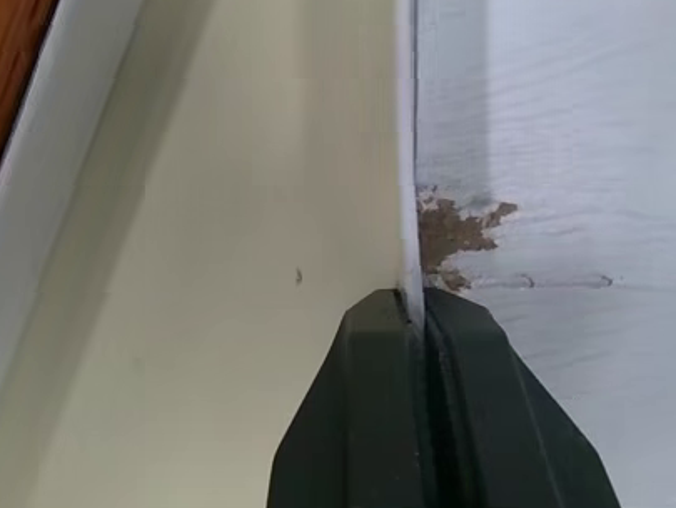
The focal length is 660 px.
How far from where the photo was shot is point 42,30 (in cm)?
9.1

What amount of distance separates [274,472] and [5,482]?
0.234 ft

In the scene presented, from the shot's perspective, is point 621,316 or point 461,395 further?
point 621,316

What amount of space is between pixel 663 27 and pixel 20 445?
130mm

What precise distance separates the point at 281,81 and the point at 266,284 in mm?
35

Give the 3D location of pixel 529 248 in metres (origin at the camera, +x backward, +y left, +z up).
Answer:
(-0.105, -0.031, 0.001)

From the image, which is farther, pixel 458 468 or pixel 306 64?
pixel 306 64

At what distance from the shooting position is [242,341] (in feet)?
0.373

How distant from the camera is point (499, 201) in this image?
0.348 ft

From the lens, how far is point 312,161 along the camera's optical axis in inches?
4.39

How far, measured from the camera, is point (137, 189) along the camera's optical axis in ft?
0.376

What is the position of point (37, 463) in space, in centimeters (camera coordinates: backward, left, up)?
(-11.4, 5.2, -3.6)

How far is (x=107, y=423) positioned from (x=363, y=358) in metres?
0.062

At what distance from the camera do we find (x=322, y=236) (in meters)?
0.110

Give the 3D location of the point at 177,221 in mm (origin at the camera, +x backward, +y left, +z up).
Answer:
(-115, 28, 6)

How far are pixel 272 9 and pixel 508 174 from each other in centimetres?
4.9

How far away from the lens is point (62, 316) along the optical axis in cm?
11.4

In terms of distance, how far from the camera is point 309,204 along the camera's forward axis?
0.365 ft

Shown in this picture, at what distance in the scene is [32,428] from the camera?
0.114 meters
